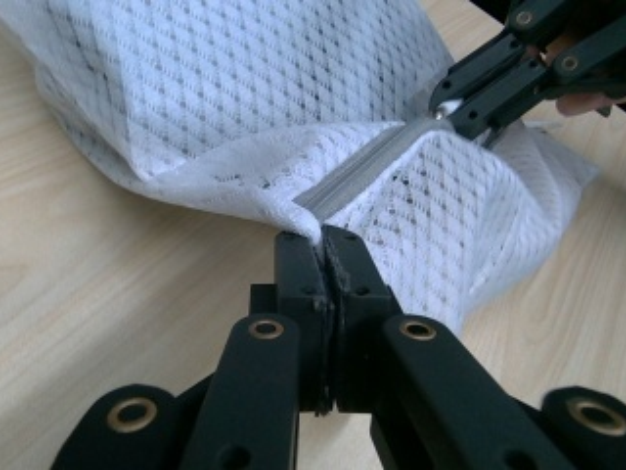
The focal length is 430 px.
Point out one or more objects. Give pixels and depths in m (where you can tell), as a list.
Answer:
- mesh laundry bag (255, 89)
- zipper (362, 177): 0.139 m

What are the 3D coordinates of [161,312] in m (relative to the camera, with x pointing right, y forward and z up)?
(-0.054, 0.147, -0.028)

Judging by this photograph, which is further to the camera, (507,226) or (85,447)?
(507,226)

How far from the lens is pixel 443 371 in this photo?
63 millimetres

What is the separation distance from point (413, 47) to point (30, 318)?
18.3 cm

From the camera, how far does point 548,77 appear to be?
162 millimetres

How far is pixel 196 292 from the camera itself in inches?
6.14

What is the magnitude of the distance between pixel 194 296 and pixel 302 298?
8.7 cm

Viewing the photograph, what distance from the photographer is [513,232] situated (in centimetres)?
17.7

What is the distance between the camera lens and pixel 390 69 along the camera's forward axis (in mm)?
184

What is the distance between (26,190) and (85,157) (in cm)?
2.7

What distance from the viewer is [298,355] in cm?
6.6

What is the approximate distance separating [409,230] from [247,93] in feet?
0.261

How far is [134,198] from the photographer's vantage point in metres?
0.167

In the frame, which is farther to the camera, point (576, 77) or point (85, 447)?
point (576, 77)

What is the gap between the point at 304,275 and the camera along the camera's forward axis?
87 millimetres

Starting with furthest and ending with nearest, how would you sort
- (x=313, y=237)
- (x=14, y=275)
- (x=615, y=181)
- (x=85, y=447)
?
(x=615, y=181)
(x=14, y=275)
(x=313, y=237)
(x=85, y=447)

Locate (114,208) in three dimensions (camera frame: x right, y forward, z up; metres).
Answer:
(-0.078, 0.161, 0.010)
